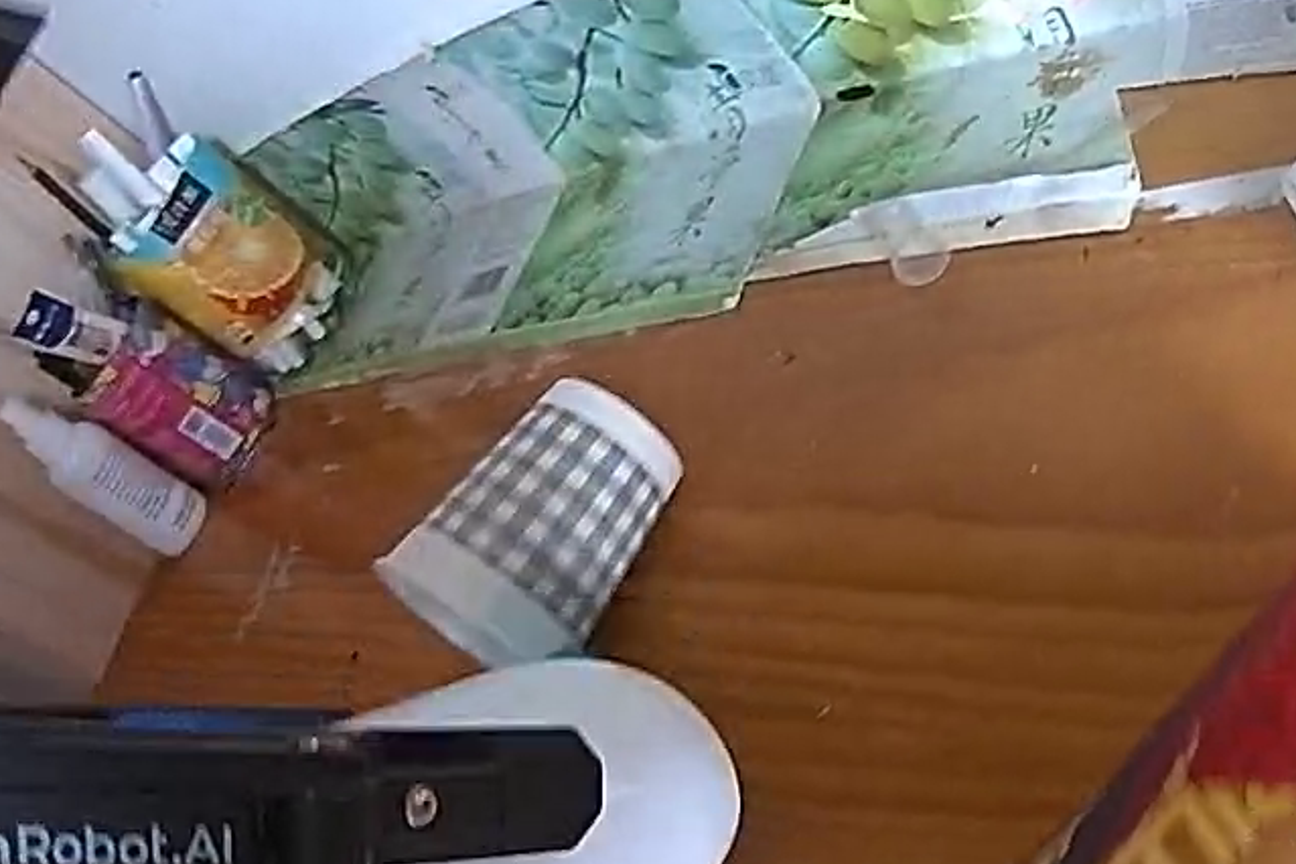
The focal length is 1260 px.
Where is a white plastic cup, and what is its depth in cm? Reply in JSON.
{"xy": [530, 544], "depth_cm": 36.3}
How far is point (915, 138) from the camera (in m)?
0.434
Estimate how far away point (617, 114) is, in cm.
52.9
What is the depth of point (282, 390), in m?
0.665
